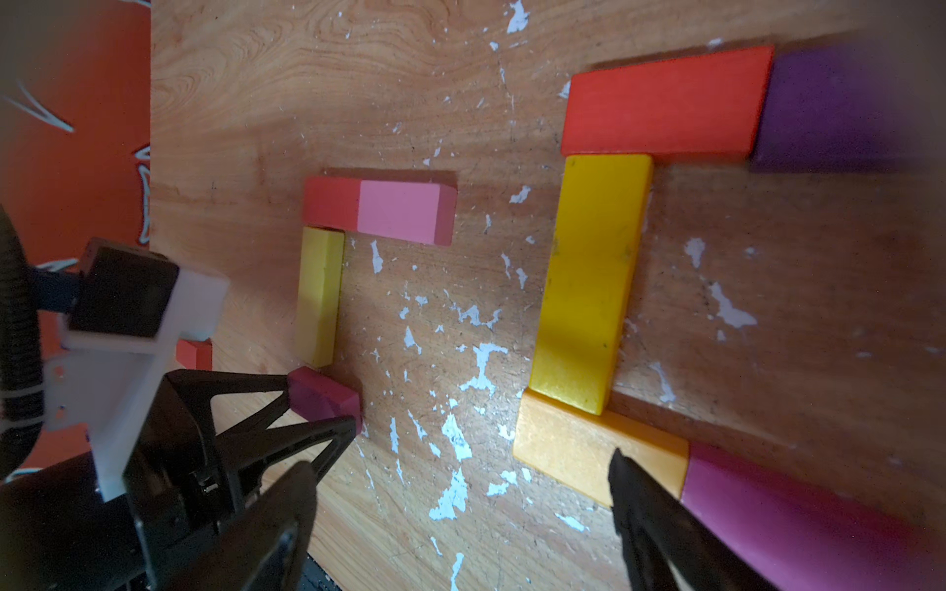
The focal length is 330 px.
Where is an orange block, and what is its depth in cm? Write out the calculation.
Location: (563, 445)
Opposite edges: (585, 495), (612, 412)
Span in the image = sqrt((612 - 585)^2 + (495 - 412)^2) = 87 px
Actual span: about 3.2 cm
Depth = focal length * actual span / span in the image = 330 * 3.2 / 87 = 12.1 cm
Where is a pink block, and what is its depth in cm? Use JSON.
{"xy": [399, 212], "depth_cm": 17.9}
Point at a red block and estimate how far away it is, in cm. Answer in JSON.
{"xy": [665, 101], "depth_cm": 11.0}
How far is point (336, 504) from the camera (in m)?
0.244
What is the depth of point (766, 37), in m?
0.107
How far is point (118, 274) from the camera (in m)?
0.129
